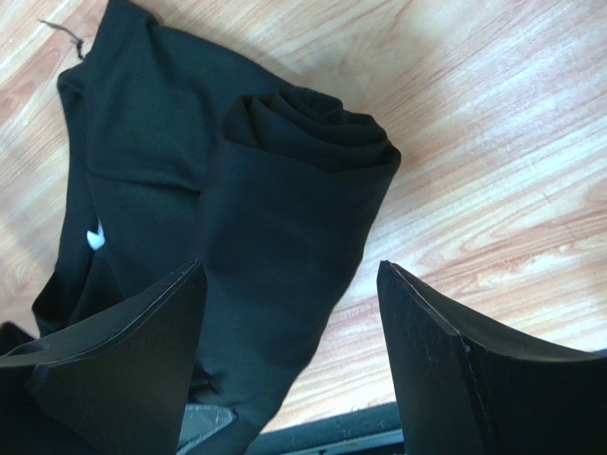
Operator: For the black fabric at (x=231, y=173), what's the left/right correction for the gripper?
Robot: left 2.5 cm
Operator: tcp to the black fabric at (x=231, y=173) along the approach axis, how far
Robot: about 4.3 cm
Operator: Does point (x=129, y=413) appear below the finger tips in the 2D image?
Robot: yes
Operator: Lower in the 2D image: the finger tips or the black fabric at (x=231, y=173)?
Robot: the finger tips
